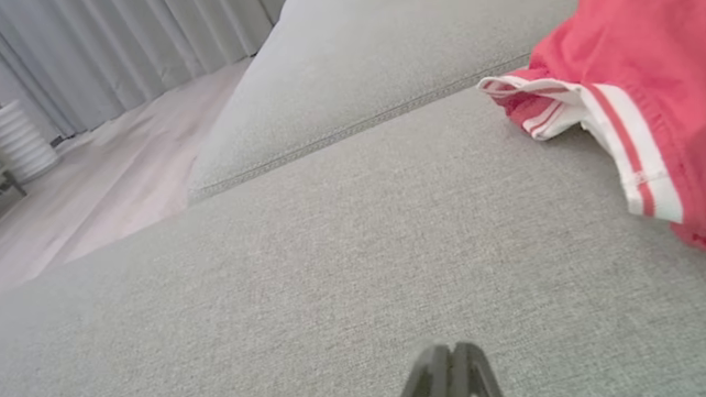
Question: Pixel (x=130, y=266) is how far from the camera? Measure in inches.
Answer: 15.0 in

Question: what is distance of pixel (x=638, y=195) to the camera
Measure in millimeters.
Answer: 173 mm

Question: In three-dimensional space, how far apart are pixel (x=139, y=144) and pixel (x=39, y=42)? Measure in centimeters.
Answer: 138.3 cm

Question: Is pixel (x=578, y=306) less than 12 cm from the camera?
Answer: No

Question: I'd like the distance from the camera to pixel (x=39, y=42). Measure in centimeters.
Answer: 377.5 cm

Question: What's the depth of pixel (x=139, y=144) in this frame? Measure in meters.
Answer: 2.885 m

